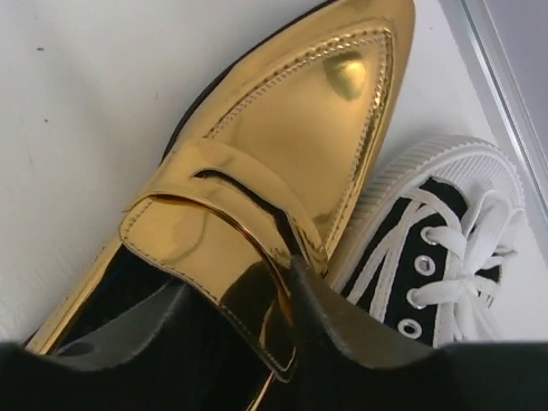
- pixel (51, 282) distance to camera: 19 cm
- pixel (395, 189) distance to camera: 22 cm
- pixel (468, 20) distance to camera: 29 cm
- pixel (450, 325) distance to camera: 18 cm
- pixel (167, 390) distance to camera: 8 cm
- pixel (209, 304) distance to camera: 13 cm
